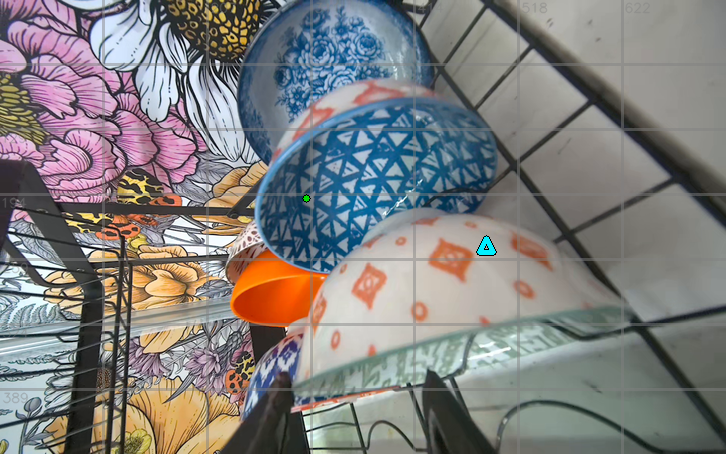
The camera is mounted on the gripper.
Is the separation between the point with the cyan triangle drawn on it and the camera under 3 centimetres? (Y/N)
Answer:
N.
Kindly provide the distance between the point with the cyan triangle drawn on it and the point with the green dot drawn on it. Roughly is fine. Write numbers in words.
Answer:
Ten centimetres.
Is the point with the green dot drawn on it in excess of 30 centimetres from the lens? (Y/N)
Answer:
N.
